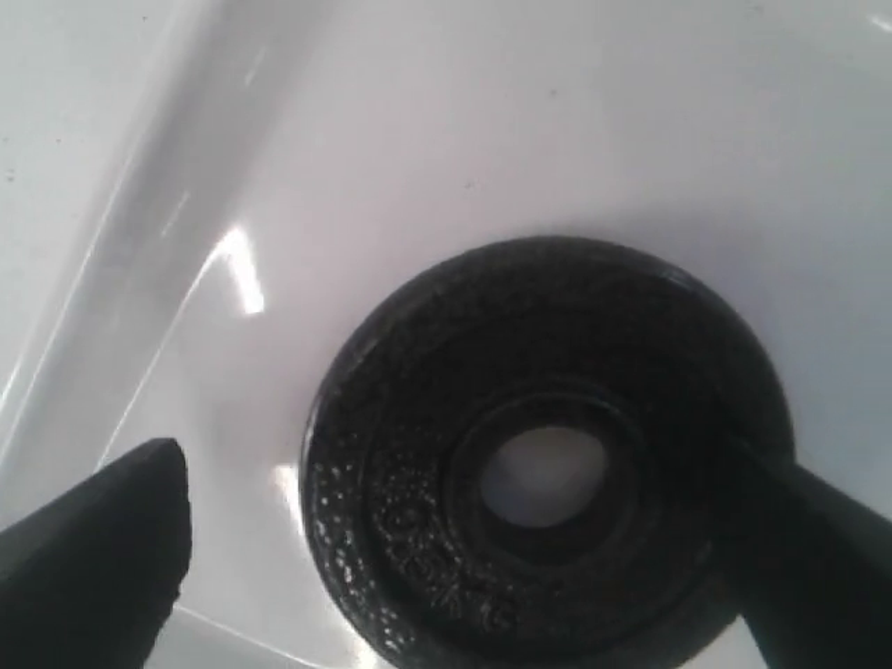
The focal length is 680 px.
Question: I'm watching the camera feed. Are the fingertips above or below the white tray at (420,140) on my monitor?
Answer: Below

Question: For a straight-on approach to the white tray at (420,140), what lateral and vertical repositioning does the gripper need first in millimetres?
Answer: 6 to the left, 54 up

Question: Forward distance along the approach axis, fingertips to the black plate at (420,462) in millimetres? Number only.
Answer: 8

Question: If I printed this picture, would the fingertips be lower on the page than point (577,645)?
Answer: No

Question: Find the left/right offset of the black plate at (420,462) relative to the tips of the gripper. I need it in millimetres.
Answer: 6 to the left

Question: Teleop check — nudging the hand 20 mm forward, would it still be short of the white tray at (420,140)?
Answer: Yes

